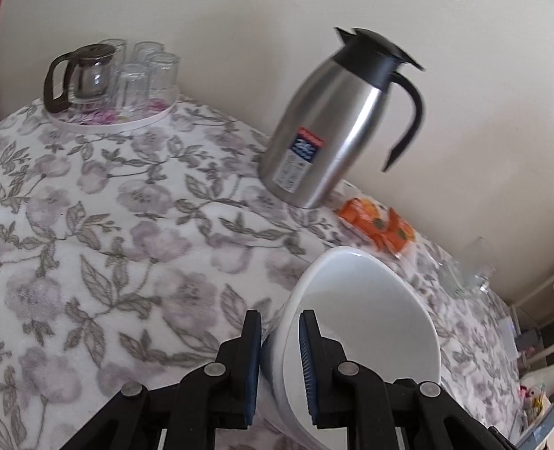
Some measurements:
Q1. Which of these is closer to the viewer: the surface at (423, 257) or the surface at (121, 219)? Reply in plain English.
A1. Should be the surface at (121, 219).

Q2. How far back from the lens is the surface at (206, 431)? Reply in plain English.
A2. That's 50 mm.

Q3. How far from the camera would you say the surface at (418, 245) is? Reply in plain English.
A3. The depth is 501 mm.

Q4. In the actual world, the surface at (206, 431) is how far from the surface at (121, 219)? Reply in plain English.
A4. Looks like 280 mm.

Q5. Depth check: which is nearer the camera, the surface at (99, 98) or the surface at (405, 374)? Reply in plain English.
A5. The surface at (405, 374) is closer to the camera.

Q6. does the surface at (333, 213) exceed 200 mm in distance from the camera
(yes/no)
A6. Yes.

